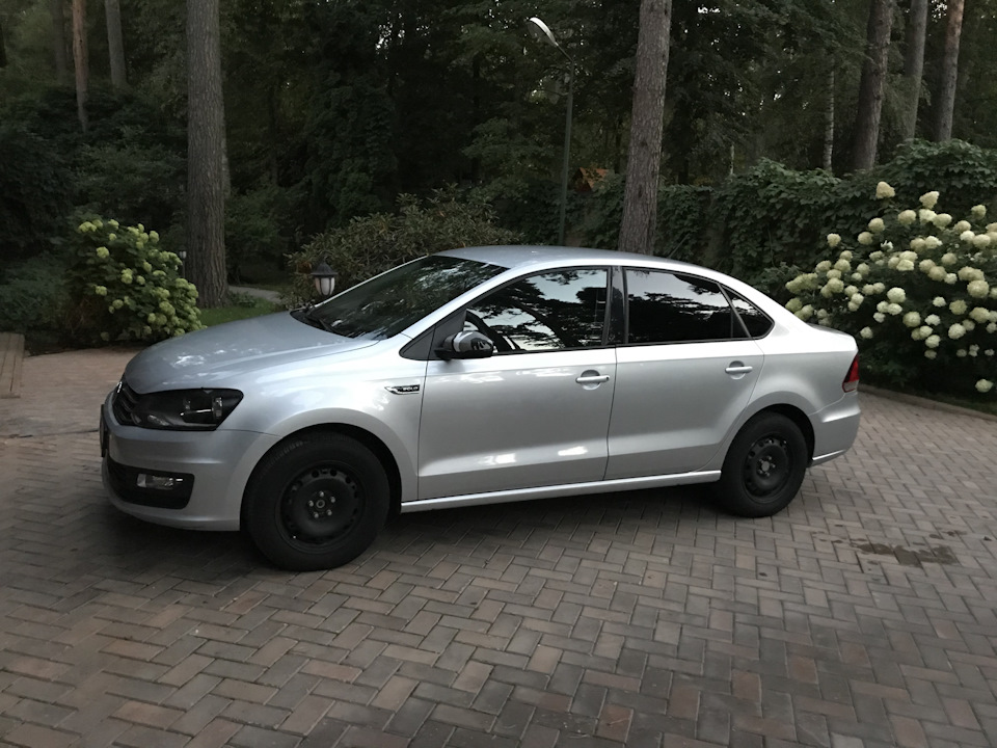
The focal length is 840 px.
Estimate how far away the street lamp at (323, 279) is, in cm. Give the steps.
Opposite edges: (323, 259), (323, 298)
Physical span ≈ 36.4 cm
Apparent span = 298 - 259 = 39 px
Distance from the camera = focal length * physical span / apparent span = 840 * 36.4 / 39 = 784.0 cm
